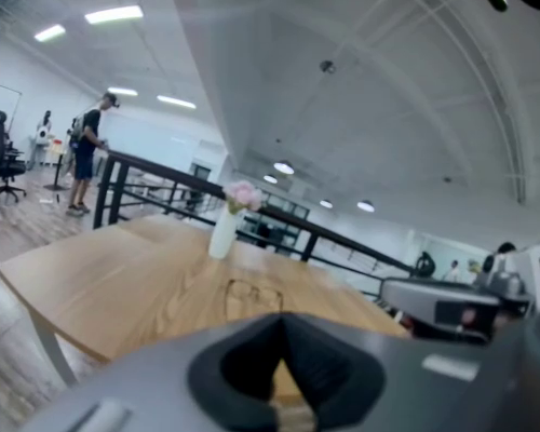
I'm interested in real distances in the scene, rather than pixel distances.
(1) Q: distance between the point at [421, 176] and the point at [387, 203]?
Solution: 181.1 cm
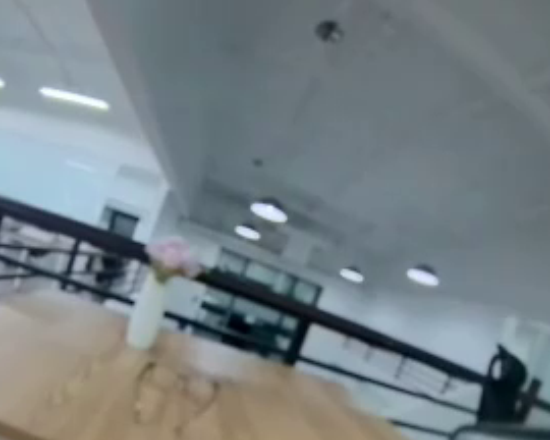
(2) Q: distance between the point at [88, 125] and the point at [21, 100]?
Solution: 129.0 cm
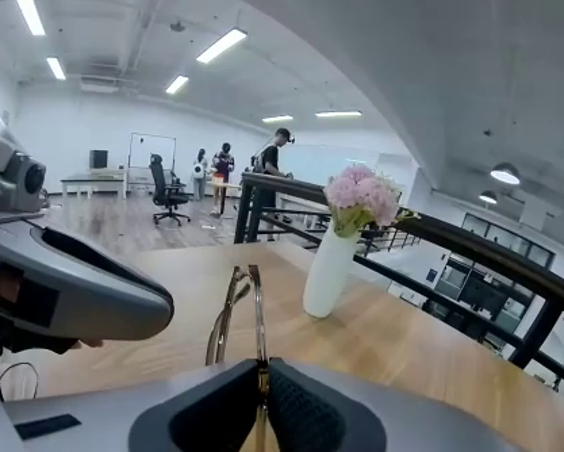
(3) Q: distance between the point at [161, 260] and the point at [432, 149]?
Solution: 467.6 cm
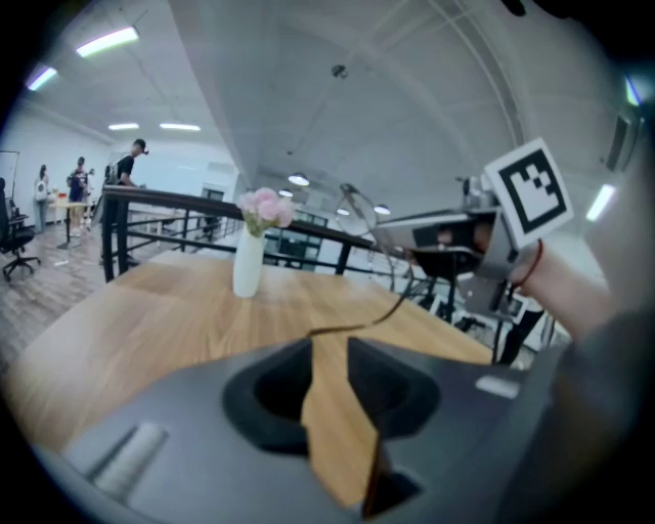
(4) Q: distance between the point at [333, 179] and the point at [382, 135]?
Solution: 255.1 cm
